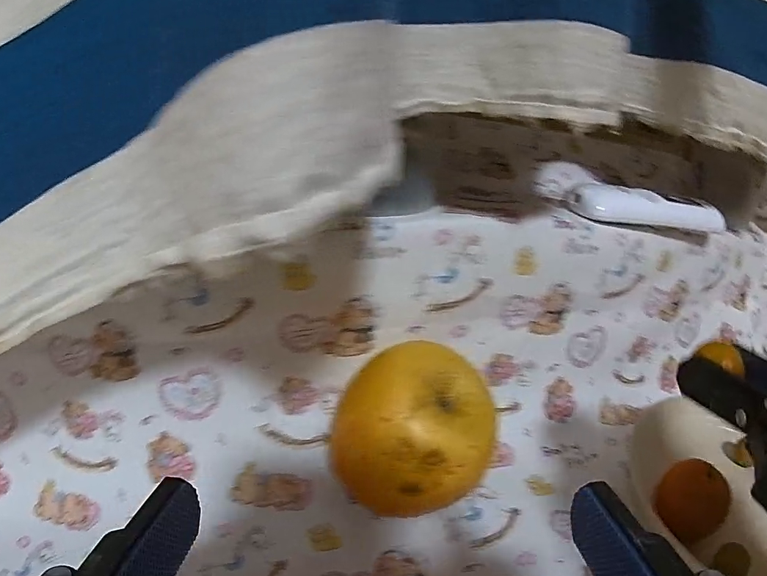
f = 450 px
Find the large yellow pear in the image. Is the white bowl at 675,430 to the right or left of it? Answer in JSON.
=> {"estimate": "right"}
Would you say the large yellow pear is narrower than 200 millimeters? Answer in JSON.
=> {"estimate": true}
